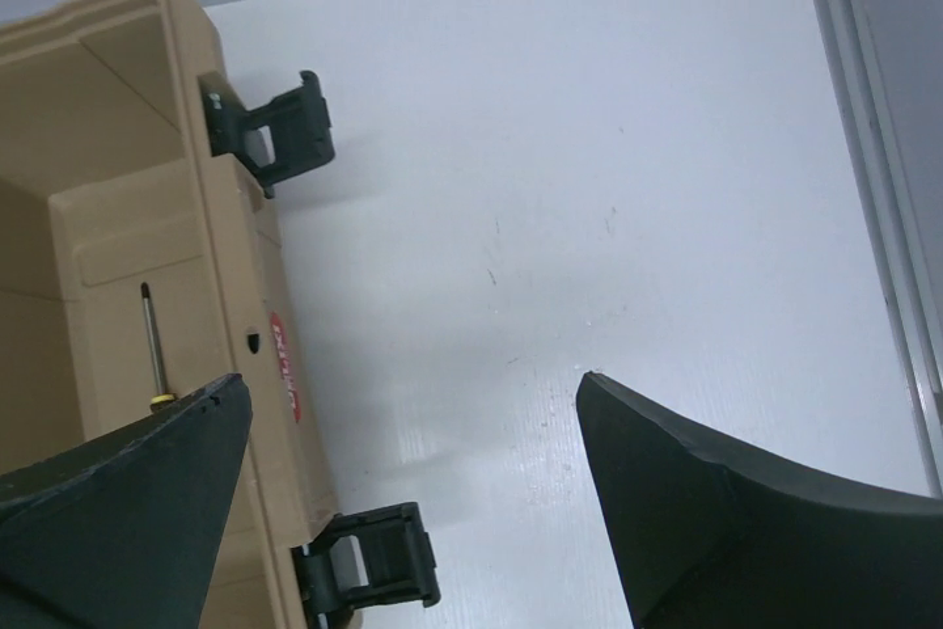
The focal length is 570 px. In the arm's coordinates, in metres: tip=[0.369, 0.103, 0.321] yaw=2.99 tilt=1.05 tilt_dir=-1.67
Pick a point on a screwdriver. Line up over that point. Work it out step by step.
Screwdriver: at (155, 341)
Where the gripper would land: (456, 405)
Gap right in the image ≈ -0.246 m
Gap up in the image ≈ 0.053 m
Image right, in the arm's axes = (cos(yaw), sin(yaw)) = (cos(2.99), sin(2.99)) = (-0.989, 0.151)
Image up, in the arm's axes = (-sin(yaw), cos(yaw)) = (-0.151, -0.989)
Move = gap right × image right + gap up × image up = -0.246 × (-0.989, 0.151) + 0.053 × (-0.151, -0.989) = (0.235, -0.090) m
New position = tip + move = (0.369, 0.103) + (0.235, -0.090) = (0.604, 0.013) m
Distance to move = √(0.235² + (-0.090)²) = 0.252 m
Lined up already (within 0.02 m)? 0.252 ≥ 0.02, so no
